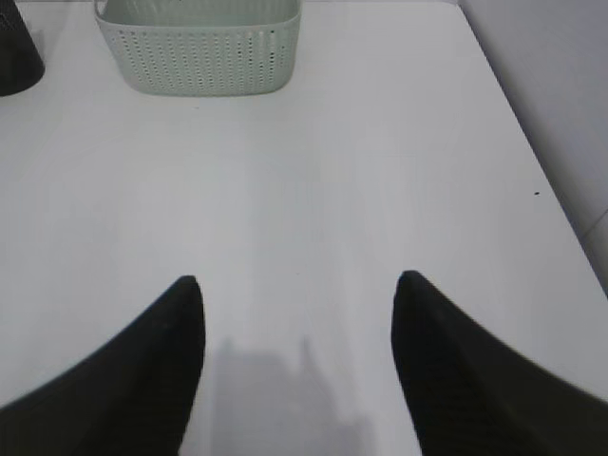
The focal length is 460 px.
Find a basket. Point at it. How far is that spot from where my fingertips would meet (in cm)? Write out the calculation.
Where the fingertips would meet: pixel (301, 308), depth ≈ 12.1 cm
Basket: pixel (200, 43), depth ≈ 45.3 cm
Forward = object depth - fingertip depth = 45.3 - 12.1 = 33.2 cm
Right of the fingertips ≈ -10.0 cm
Down from the fingertips ≈ -18.7 cm
Total distance = sqrt(forward^2 + right^2 + down^2) = sqrt(33.2^2 + (-10.0)^2 + (-18.7)^2) = 39.4 cm
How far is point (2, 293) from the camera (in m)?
0.366
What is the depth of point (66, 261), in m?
0.383
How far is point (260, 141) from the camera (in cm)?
47.0
